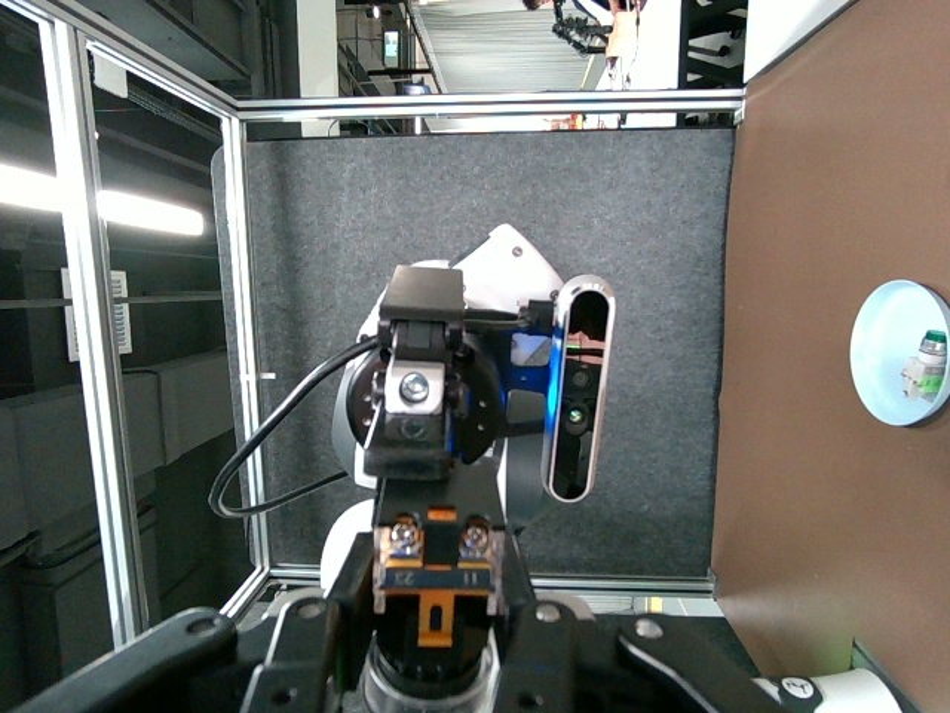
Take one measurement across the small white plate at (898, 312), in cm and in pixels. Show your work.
Real size ≈ 18.6 cm
Edge pixels: (900, 280), (900, 425)
Size in pixels = 425 - 280 = 145 px
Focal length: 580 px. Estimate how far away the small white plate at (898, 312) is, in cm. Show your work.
Distance from the camera = focal length · real size / size in pixels = 580 · 18.6 / 145 = 74.4 cm
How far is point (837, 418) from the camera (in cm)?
89.5
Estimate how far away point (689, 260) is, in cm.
139.9
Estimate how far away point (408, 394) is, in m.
0.170
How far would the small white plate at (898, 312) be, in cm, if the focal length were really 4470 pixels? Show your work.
Distance from the camera = focal length · real size / size in pixels = 4470 · 18.6 / 145 = 573.4 cm
